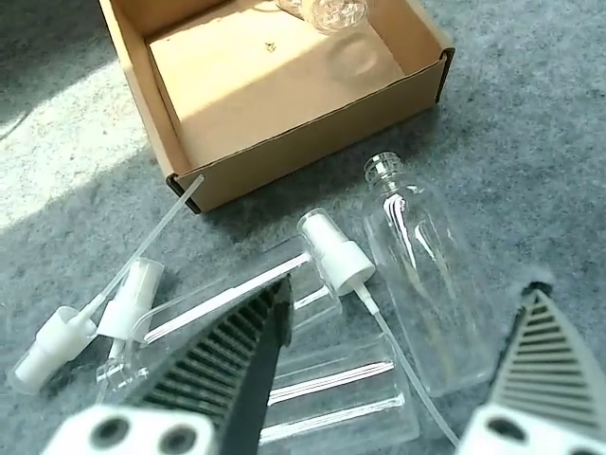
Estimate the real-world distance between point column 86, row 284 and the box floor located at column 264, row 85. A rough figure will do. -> The distance separating point column 86, row 284 and the box floor located at column 264, row 85 is roughly 16 cm.
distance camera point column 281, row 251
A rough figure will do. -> Measured from the camera, point column 281, row 251 is 22 cm away.
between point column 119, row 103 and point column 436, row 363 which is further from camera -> Of point column 119, row 103 and point column 436, row 363, the more remote from the camera is point column 119, row 103.
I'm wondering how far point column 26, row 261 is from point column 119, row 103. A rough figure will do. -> From point column 119, row 103 to point column 26, row 261 it is 11 cm.
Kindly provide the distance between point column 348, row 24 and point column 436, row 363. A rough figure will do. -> Point column 436, row 363 lies at a distance from point column 348, row 24 of about 21 cm.
